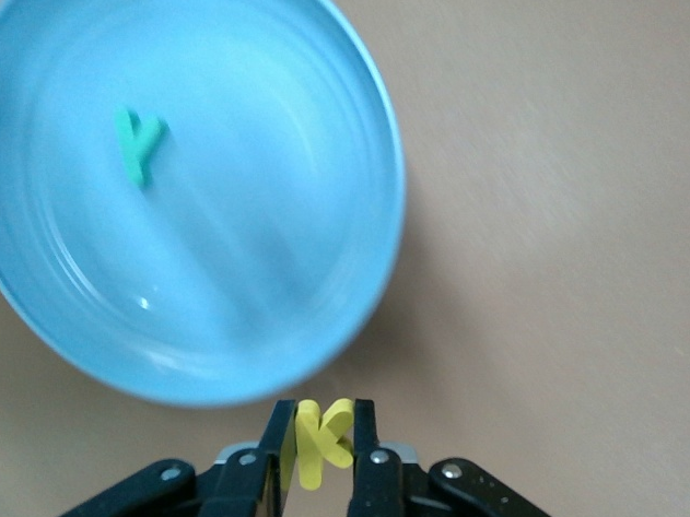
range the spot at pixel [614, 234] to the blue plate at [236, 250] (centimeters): 17.0
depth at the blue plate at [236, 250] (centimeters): 20.2
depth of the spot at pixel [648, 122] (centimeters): 17.2
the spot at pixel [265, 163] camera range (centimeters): 19.3
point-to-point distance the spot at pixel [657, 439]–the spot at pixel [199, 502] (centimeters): 20.9
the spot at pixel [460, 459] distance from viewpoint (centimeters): 11.0
